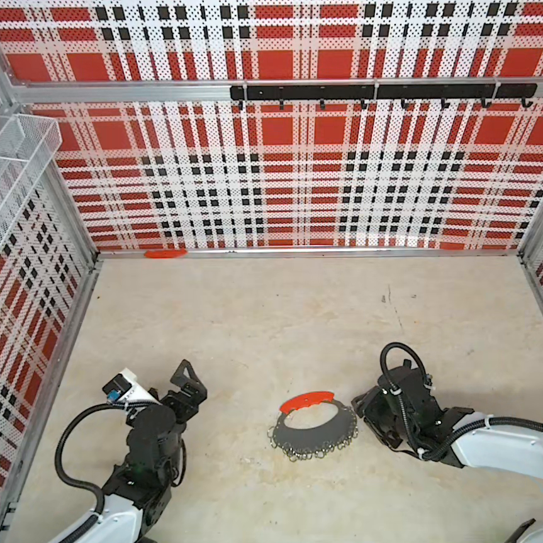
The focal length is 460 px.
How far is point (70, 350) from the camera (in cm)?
106.6
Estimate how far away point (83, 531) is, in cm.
53.4
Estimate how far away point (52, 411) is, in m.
0.96
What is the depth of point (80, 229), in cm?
118.5
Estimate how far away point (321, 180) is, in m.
1.14
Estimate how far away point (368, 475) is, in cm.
86.8
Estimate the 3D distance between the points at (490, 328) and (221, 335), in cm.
63.4
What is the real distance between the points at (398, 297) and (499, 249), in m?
0.36
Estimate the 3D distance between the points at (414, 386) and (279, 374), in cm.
37.1
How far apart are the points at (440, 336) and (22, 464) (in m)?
0.93
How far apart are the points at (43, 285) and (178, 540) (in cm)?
64.8
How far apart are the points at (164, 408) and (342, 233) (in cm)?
77.3
